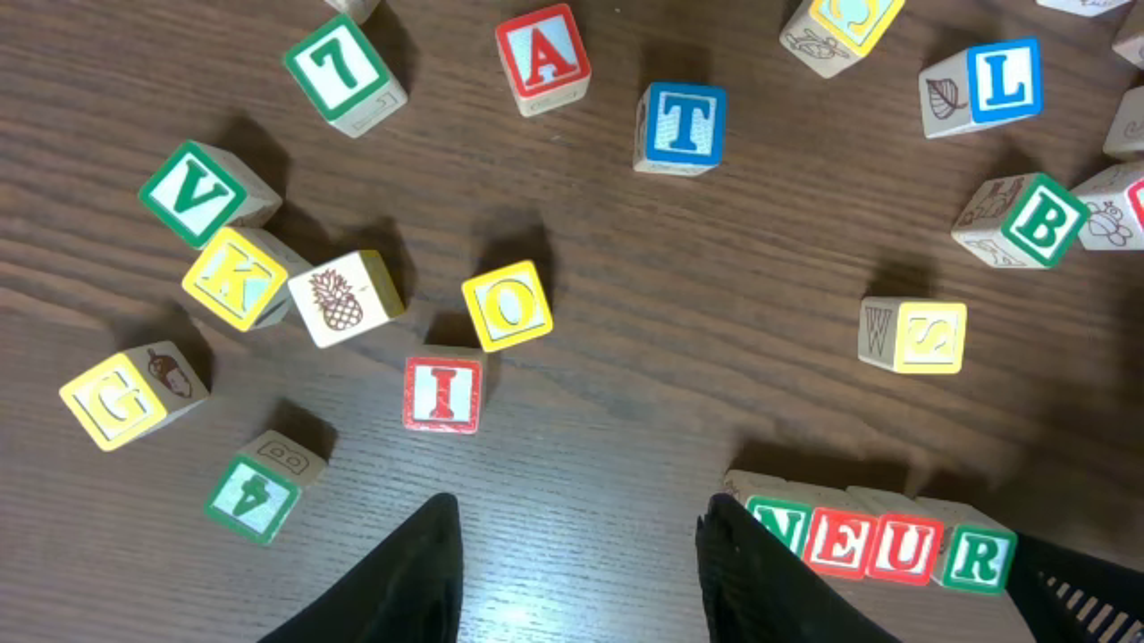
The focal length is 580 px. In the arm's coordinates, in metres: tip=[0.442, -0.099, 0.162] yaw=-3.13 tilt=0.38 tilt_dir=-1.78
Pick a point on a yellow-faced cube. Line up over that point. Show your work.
Yellow-faced cube: at (506, 302)
Spot straight below the gripper: (540, 364)
Gap right in the picture ≈ -0.014 m
Gap up in the picture ≈ 0.029 m
Picture right, in the arm's axes = (cos(yaw), sin(yaw)) = (cos(-3.13), sin(-3.13)) = (-1.000, -0.012)
Picture up, in the arm's axes = (-sin(yaw), cos(yaw)) = (0.012, -1.000)
Move = gap right · picture right + gap up · picture up = -0.014 · (-1.000, -0.012) + 0.029 · (0.012, -1.000) = (0.014, -0.029) m
Goal = tip + move = (0.442, -0.099) + (0.014, -0.029) = (0.456, -0.128) m
Distance to move = √(0.014² + (-0.029)²) = 0.032 m
Already lined up (within 0.02 m)? 0.032 ≥ 0.02, so no
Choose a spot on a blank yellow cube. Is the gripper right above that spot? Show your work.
Blank yellow cube: at (236, 277)
Spot straight below the gripper: (540, 364)
Gap right in the picture ≈ -0.117 m
Gap up in the picture ≈ 0.038 m
Picture right, in the arm's axes = (cos(yaw), sin(yaw)) = (cos(-3.13), sin(-3.13)) = (-1.000, -0.012)
Picture up, in the arm's axes = (-sin(yaw), cos(yaw)) = (0.012, -1.000)
Move = gap right · picture right + gap up · picture up = -0.117 · (-1.000, -0.012) + 0.038 · (0.012, -1.000) = (0.117, -0.037) m
Goal = tip + move = (0.442, -0.099) + (0.117, -0.037) = (0.559, -0.136) m
Distance to move = √(0.117² + (-0.037)²) = 0.123 m
Lined up (within 0.02 m)? 0.123 ≥ 0.02, so no
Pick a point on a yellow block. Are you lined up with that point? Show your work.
Yellow block: at (113, 402)
Spot straight below the gripper: (540, 364)
Gap right in the picture ≈ -0.166 m
Gap up in the picture ≈ -0.011 m
Picture right, in the arm's axes = (cos(yaw), sin(yaw)) = (cos(-3.13), sin(-3.13)) = (-1.000, -0.012)
Picture up, in the arm's axes = (-sin(yaw), cos(yaw)) = (0.012, -1.000)
Move = gap right · picture right + gap up · picture up = -0.166 · (-1.000, -0.012) + (-0.011) · (0.012, -1.000) = (0.166, 0.013) m
Goal = tip + move = (0.442, -0.099) + (0.166, 0.013) = (0.608, -0.086) m
Distance to move = √(0.166² + 0.013²) = 0.167 m
Lined up (within 0.02 m)? 0.167 ≥ 0.02, so no
